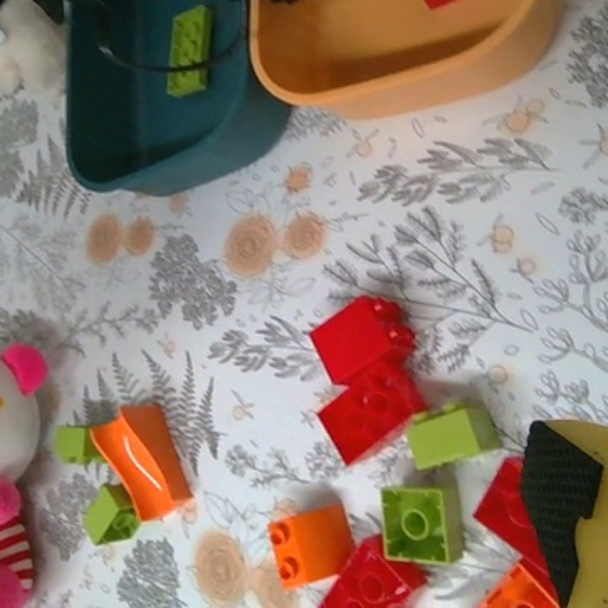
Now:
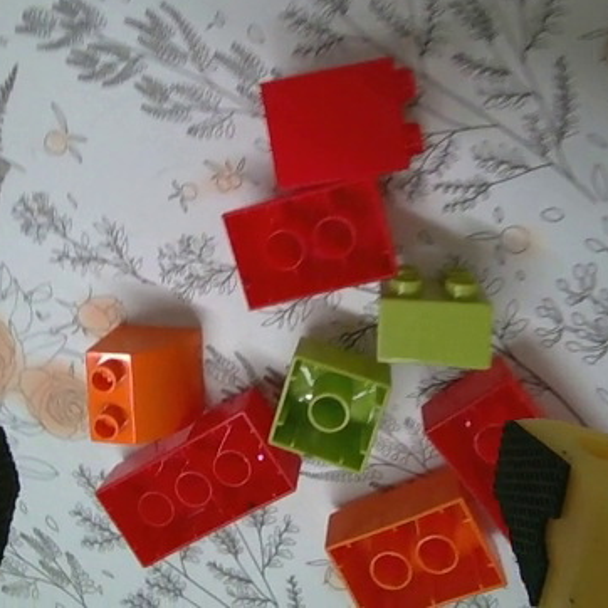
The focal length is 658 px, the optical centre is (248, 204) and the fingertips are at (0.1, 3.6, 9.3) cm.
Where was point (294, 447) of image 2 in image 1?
[402, 557]
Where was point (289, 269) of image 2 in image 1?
[361, 433]
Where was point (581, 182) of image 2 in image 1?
[518, 323]
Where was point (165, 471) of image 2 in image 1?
[334, 604]
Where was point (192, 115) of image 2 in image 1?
[300, 369]
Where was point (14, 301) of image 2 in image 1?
[237, 522]
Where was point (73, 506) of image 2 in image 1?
out of view
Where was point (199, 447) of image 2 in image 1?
[348, 577]
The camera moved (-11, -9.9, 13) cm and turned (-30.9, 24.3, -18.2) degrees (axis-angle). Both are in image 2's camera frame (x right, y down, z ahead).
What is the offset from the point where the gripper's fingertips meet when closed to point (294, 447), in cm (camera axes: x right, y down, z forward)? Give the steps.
Same point in image 1: (402, 557)
Lens distortion: small
Without the rotation = (402, 557) rotated by (30.9, -24.3, 18.2) degrees = (63, 159)
Parallax in y = 159 - 447 = -288 px
Pixels from centre = 159 - 204 = -45 px
Depth = (focal length × move down - pixels from centre × move ahead) / parallax = (658 × (-9.9) - (-45) × 13) / (-288) = (-6514.2 - (-585)) / (-288) = -5929.2 / (-288) = 20.6 cm
Right of the camera = (x - centre x) × depth / focal length = (294 - 248) × 20.6 / 658 = 1.4 cm
Down from the camera = (y - centre y) × depth / focal length = (447 - 204) × 20.6 / 658 = 7.6 cm
Offset = (right, down, depth) - fingertips = (1.4, 7.6, 20.6) - (0.1, 3.6, 9.3) = (1.3, 4.0, 11.3) cm
If I closed now, would that point be between the fingertips? no
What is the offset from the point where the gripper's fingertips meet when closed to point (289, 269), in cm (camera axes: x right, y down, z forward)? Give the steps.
Same point in image 1: (361, 433)
Lens distortion: small
Without the rotation = (361, 433) rotated by (30.9, -24.3, 18.2) degrees = (56, 47)
Parallax in x = 56 - 289 = -233 px
Pixels from centre = 56 - 248 = -192 px
Depth = (focal length × move right - pixels from centre × move ahead) / parallax = (658 × (-11) - (-192) × 13) / (-233) = (-7238 - (-2496)) / (-233) = -4742 / (-233) = 20.4 cm
Right of the camera = (x - centre x) × depth / focal length = (289 - 248) × 20.4 / 658 = 1.3 cm
Down from the camera = (y - centre y) × depth / focal length = (269 - 204) × 20.4 / 658 = 2.0 cm
Offset = (right, down, depth) - fingertips = (1.3, 2.0, 20.4) - (0.1, 3.6, 9.3) = (1.2, -1.6, 11.1) cm
If I closed now, would that point be between the fingertips? no
